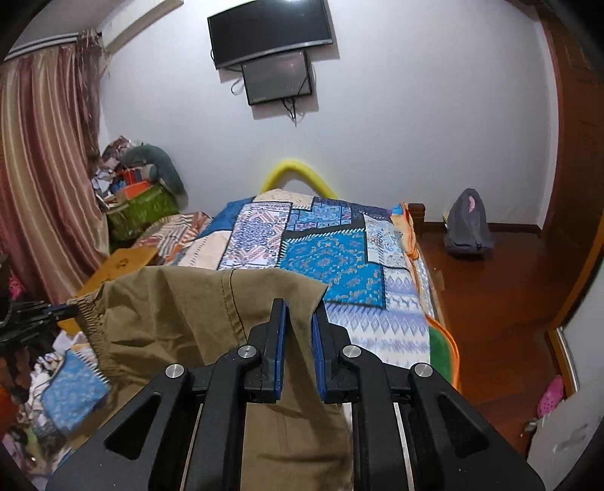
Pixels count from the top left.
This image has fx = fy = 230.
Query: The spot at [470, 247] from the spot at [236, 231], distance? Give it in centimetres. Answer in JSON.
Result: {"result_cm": 124.9}
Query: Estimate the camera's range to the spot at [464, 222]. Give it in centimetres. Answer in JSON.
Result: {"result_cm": 113.0}
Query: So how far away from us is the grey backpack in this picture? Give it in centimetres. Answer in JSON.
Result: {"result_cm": 110.3}
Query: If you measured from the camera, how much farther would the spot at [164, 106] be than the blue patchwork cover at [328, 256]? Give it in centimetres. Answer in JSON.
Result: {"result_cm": 77.1}
